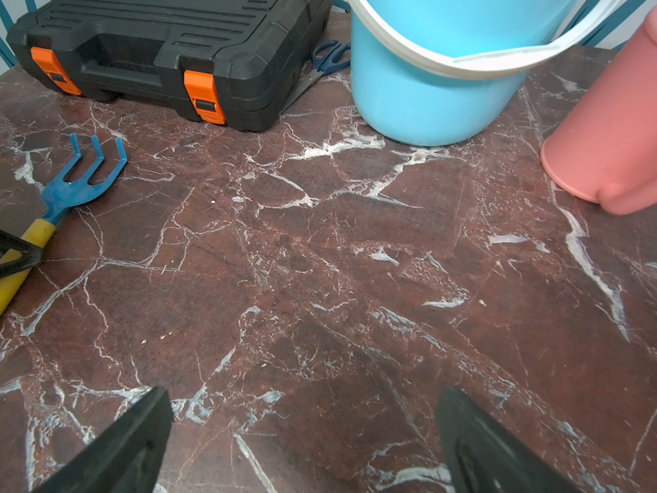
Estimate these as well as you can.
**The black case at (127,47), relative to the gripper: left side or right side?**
My answer: left.

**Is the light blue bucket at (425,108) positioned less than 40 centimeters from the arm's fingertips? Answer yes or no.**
Yes.

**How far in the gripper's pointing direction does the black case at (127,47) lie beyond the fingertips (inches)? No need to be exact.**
14 inches from the fingertips.

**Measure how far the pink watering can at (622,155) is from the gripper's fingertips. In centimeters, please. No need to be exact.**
It's 32 centimeters.

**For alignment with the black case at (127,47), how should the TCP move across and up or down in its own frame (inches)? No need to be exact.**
The gripper should go 9 inches left and 5 inches up.

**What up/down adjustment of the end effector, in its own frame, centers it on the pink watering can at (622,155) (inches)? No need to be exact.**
It's 2 inches up in the gripper's frame.

